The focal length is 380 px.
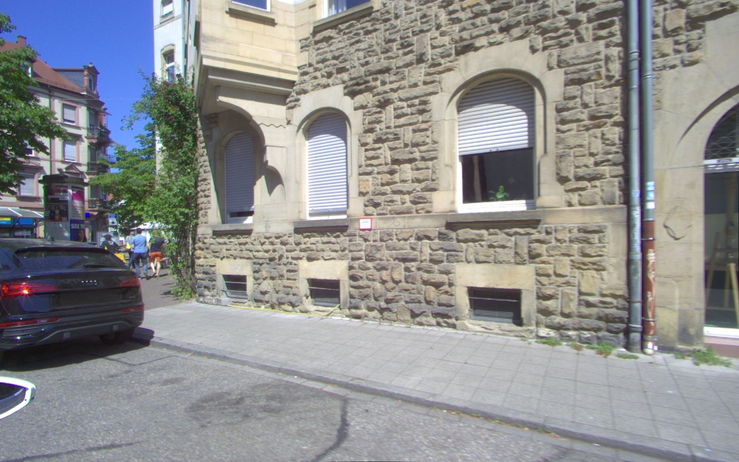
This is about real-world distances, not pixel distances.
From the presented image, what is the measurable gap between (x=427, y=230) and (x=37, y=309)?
5.29m

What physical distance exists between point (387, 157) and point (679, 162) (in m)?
4.04

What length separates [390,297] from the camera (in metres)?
6.48

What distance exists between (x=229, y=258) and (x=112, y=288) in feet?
10.8

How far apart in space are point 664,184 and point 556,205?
123 cm

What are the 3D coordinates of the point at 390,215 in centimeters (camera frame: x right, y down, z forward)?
(35, -38, 658)

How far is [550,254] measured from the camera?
5.30m

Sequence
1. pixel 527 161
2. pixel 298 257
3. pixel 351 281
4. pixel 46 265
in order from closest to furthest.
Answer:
pixel 46 265 → pixel 351 281 → pixel 298 257 → pixel 527 161

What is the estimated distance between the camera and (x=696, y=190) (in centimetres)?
462

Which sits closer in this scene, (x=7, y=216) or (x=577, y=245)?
(x=577, y=245)

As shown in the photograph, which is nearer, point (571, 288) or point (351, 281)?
point (571, 288)

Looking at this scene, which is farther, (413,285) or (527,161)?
(527,161)

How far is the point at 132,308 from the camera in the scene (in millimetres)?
5520

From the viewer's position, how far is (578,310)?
513 cm

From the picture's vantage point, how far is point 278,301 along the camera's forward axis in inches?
308

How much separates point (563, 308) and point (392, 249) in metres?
2.74

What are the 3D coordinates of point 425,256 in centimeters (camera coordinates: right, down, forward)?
(90, 29, 619)

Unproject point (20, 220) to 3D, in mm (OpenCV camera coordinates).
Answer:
(-18329, -891, 19833)

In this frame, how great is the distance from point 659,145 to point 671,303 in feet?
6.26

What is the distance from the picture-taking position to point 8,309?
445 centimetres

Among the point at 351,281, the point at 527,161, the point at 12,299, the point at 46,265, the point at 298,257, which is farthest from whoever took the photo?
the point at 527,161

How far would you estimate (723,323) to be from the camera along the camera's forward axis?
5.62 meters

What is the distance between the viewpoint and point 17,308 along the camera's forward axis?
176 inches
